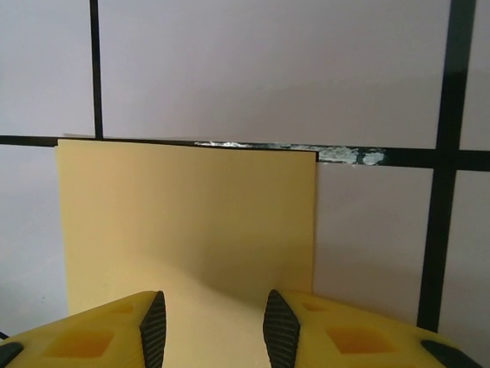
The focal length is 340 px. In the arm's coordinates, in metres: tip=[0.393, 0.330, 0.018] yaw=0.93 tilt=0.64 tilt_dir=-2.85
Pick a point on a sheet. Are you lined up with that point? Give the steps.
Sheet: at (214, 338)
Going straight down, the gripper lands at: (231, 297)
Gap right in the image ≈ -0.006 m
Gap up in the image ≈ -0.015 m
Image right, in the arm's axes = (cos(yaw), sin(yaw)) = (cos(0.93), sin(0.93)) = (0.598, 0.802)
Image up, in the arm's axes = (-sin(yaw), cos(yaw)) = (-0.802, 0.598)
Move = gap right * image right + gap up * image up = -0.006 * (0.598, 0.802) + (-0.015) * (-0.802, 0.598) = (0.008, -0.014) m
Goal = tip + move = (0.393, 0.330) + (0.008, -0.014) = (0.401, 0.316) m
Distance to move = sqrt(0.008^2 + (-0.014)^2) = 0.016 m
Lined up (within 0.02 m)? 0.016 < 0.02, so yes
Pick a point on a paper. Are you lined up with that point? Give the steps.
Paper: at (186, 220)
Going straight down, the gripper lands at: (231, 297)
Gap right in the image ≈ -0.014 m
Gap up in the image ≈ 0.022 m
Image right, in the arm's axes = (cos(yaw), sin(yaw)) = (cos(0.93), sin(0.93)) = (0.598, 0.802)
Image up, in the arm's axes = (-sin(yaw), cos(yaw)) = (-0.802, 0.598)
Move = gap right * image right + gap up * image up = -0.014 * (0.598, 0.802) + 0.022 * (-0.802, 0.598) = (-0.026, 0.002) m
Goal = tip + move = (0.393, 0.330) + (-0.026, 0.002) = (0.367, 0.332) m
Distance to move = sqrt((-0.026)^2 + 0.002^2) = 0.026 m
Lined up (within 0.02 m)? 0.026 >= 0.02, so no
